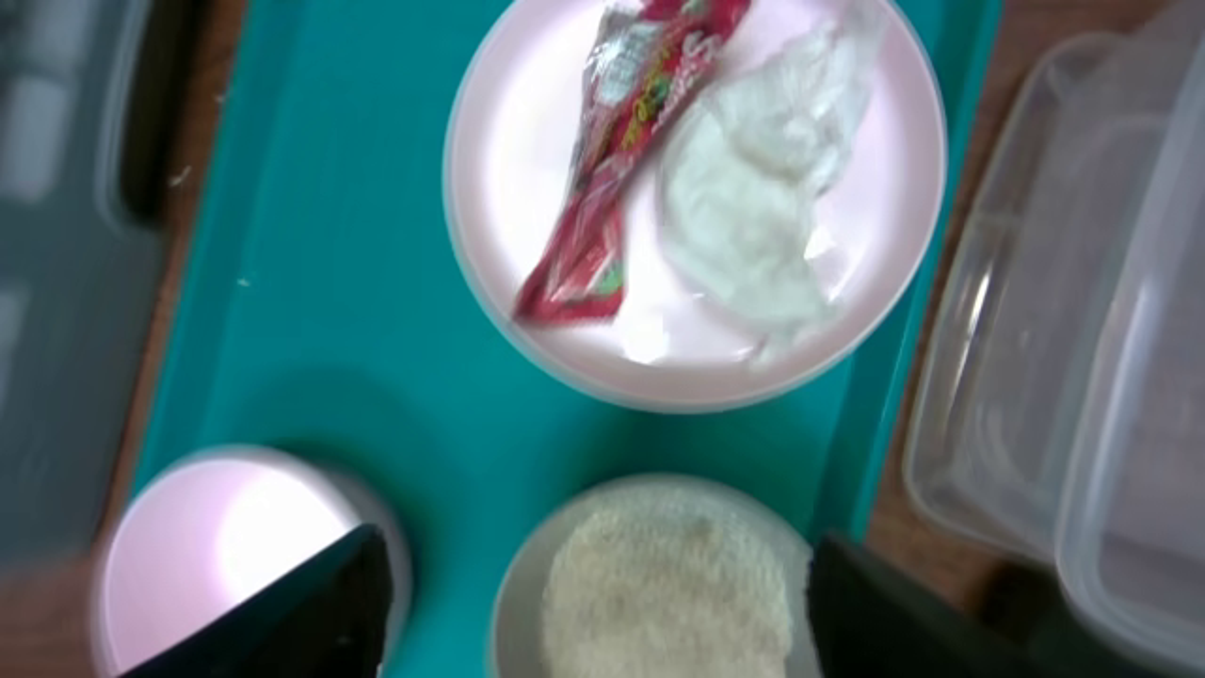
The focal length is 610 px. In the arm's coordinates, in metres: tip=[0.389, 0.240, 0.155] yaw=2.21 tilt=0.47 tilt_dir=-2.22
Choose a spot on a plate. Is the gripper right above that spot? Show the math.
Plate: at (663, 360)
Where the gripper would land: (651, 431)
Gap right in the picture ≈ 0.004 m
Gap up in the picture ≈ 0.029 m
Picture right, in the arm's axes = (cos(yaw), sin(yaw)) = (cos(2.21), sin(2.21)) = (-0.597, 0.803)
Picture up, in the arm's axes = (-sin(yaw), cos(yaw)) = (-0.803, -0.597)
Move = gap right × picture right + gap up × picture up = 0.004 × (-0.597, 0.803) + 0.029 × (-0.803, -0.597) = (-0.026, -0.014) m
New position = tip + move = (0.389, 0.240) + (-0.026, -0.014) = (0.363, 0.226) m
Distance to move = √((-0.026)² + (-0.014)²) = 0.030 m
Lined up (within 0.02 m)? 0.030 ≥ 0.02, so no
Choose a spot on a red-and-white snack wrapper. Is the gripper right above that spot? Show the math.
Red-and-white snack wrapper: at (654, 55)
Where the gripper would land: (651, 431)
Gap right in the picture ≈ 0.001 m
Gap up in the picture ≈ 0.136 m
Picture right, in the arm's axes = (cos(yaw), sin(yaw)) = (cos(2.21), sin(2.21)) = (-0.597, 0.803)
Picture up, in the arm's axes = (-sin(yaw), cos(yaw)) = (-0.803, -0.597)
Move = gap right × picture right + gap up × picture up = 0.001 × (-0.597, 0.803) + 0.136 × (-0.803, -0.597) = (-0.110, -0.080) m
New position = tip + move = (0.389, 0.240) + (-0.110, -0.080) = (0.279, 0.160) m
Distance to move = √((-0.110)² + (-0.080)²) = 0.136 m
Lined up (within 0.02 m)? 0.136 ≥ 0.02, so no
